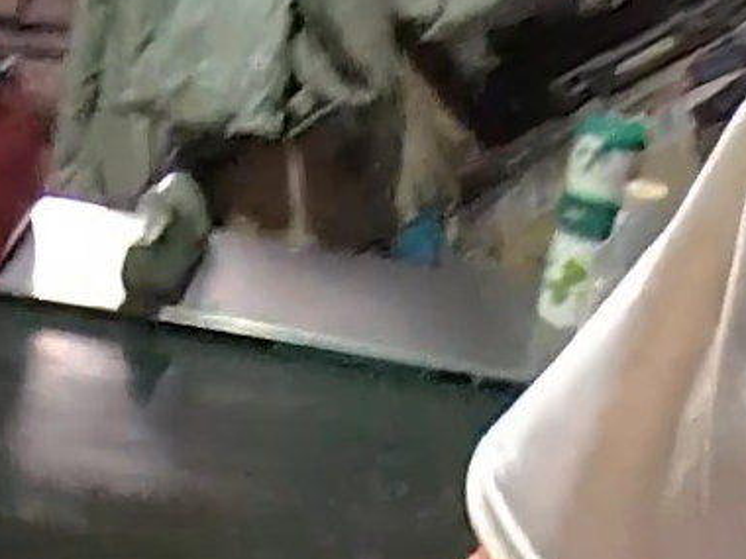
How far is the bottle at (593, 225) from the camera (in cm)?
115.3
